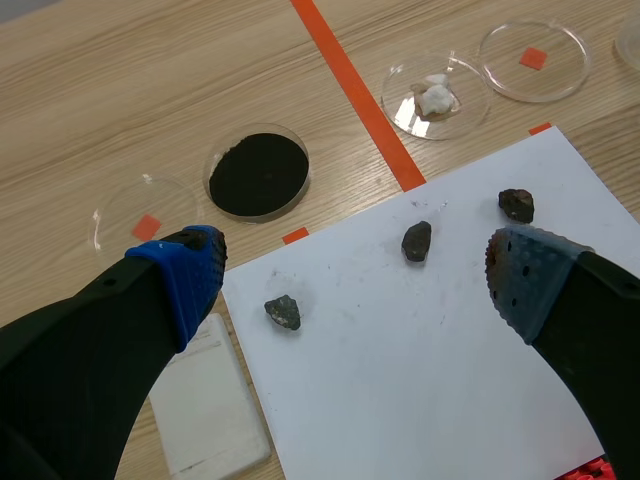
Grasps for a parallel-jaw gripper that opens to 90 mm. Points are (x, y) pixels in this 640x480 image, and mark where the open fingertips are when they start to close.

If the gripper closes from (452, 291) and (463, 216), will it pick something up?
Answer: No

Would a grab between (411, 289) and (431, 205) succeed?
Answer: Yes

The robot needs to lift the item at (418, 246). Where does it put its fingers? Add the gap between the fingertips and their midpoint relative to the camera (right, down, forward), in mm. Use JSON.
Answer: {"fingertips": [[387, 245], [444, 244]], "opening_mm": 41, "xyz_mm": [68, -1, 288]}

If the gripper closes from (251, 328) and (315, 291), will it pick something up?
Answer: Yes

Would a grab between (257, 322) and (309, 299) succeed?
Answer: Yes

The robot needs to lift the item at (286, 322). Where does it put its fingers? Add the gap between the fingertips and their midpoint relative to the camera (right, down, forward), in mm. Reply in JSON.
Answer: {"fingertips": [[267, 335], [309, 293]], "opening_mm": 41, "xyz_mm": [-25, 47, 278]}

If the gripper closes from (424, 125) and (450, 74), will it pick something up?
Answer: Yes

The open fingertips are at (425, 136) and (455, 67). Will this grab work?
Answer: Yes

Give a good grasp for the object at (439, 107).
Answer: [[429, 131], [442, 68]]

